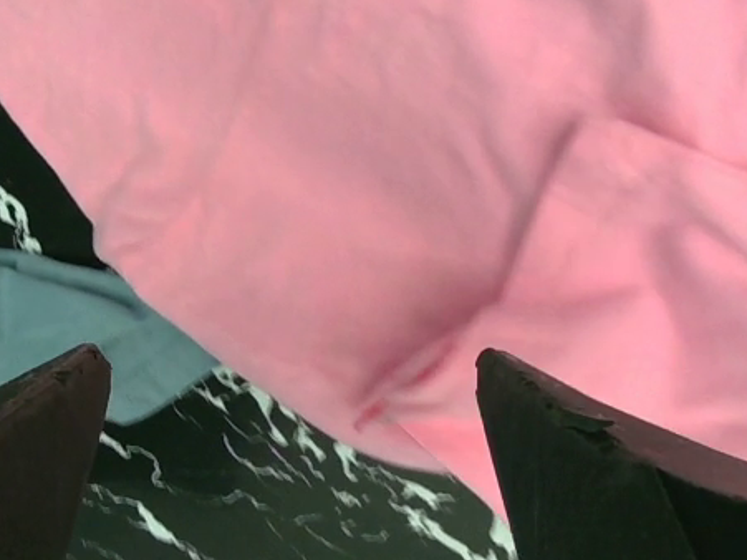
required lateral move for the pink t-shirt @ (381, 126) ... Right
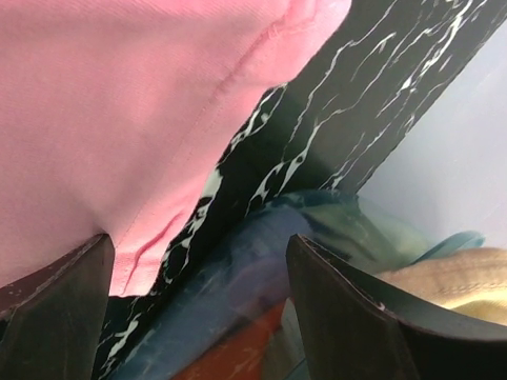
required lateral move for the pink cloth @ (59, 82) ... Left
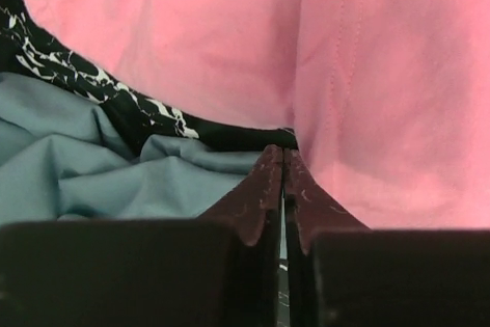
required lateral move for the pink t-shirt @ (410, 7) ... Right
